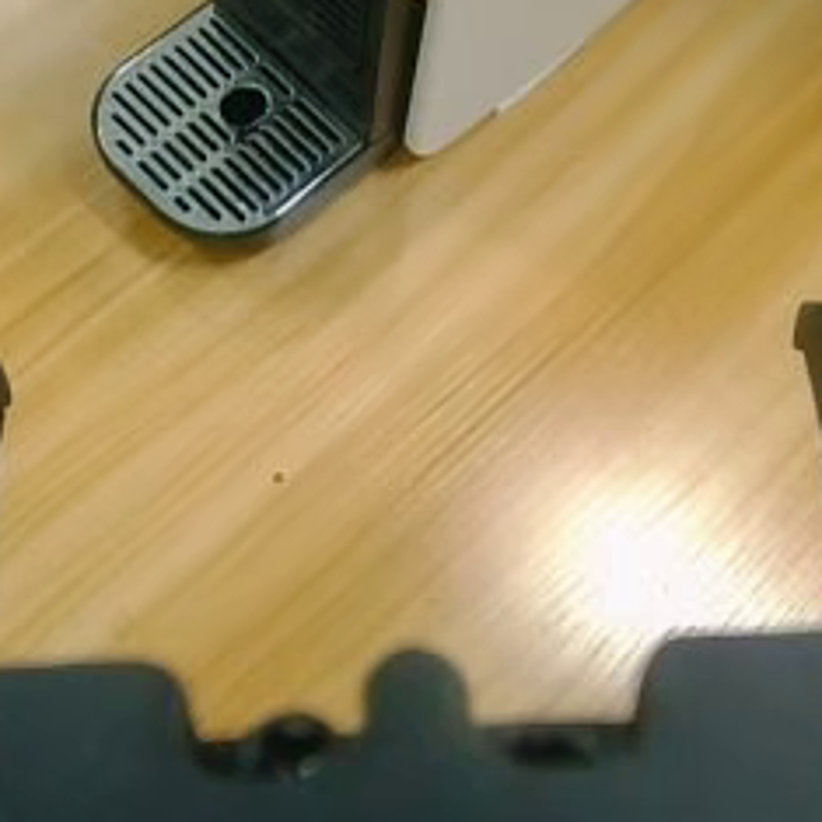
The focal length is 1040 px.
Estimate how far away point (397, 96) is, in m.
0.368
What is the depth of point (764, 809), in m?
0.048
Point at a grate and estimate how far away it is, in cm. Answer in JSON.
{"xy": [208, 127], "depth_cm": 37.9}
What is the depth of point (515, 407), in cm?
38.6
